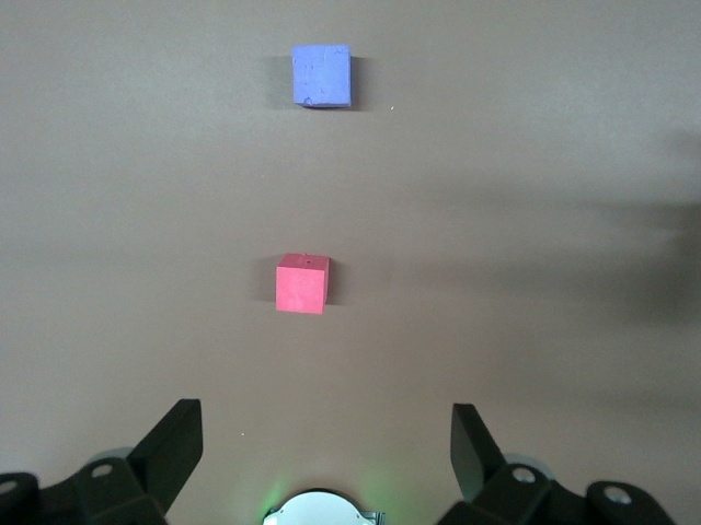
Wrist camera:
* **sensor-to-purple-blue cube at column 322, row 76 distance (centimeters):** 46
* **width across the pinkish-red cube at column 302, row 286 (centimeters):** 6
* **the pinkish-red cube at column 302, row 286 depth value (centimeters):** 53
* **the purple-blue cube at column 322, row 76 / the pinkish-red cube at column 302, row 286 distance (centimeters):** 24
